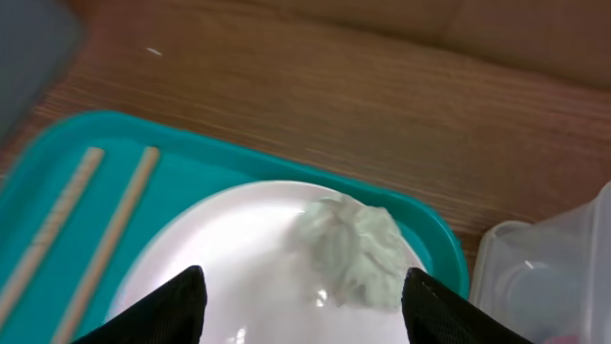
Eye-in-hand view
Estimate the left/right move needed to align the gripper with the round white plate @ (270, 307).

left: 19 mm

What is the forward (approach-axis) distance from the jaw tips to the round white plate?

roughly 62 mm

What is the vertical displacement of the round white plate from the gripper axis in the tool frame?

down: 80 mm

